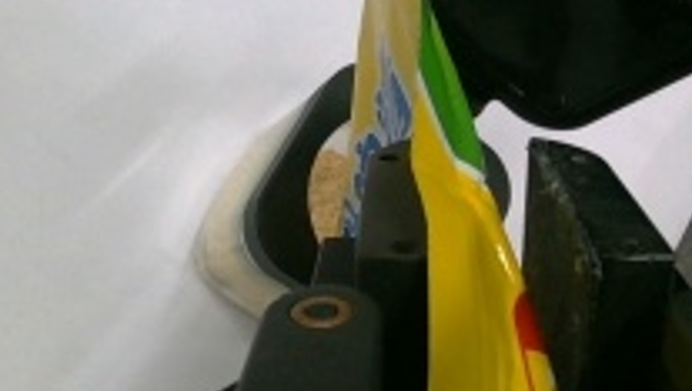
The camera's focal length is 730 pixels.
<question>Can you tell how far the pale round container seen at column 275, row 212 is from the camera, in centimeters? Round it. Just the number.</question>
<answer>21</answer>
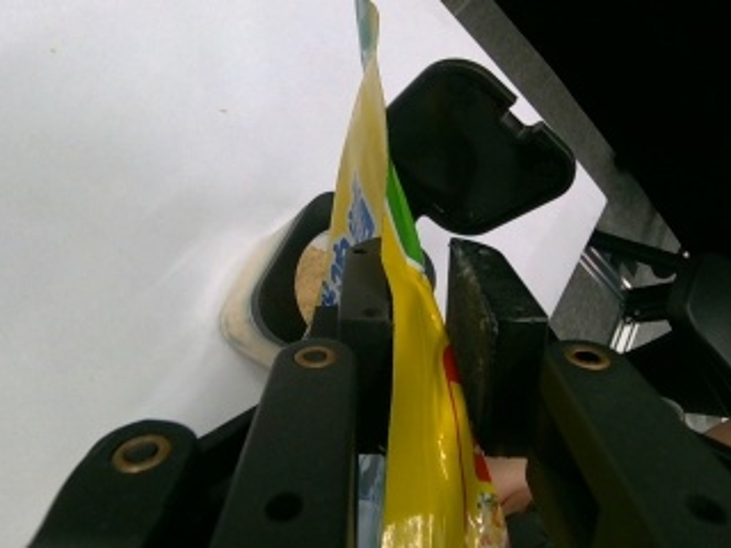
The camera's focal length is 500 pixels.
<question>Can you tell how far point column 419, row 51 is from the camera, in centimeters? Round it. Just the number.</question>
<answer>37</answer>
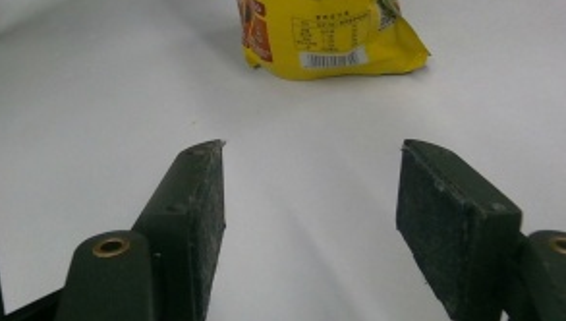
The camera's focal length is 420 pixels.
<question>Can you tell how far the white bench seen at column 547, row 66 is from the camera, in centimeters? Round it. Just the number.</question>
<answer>21</answer>
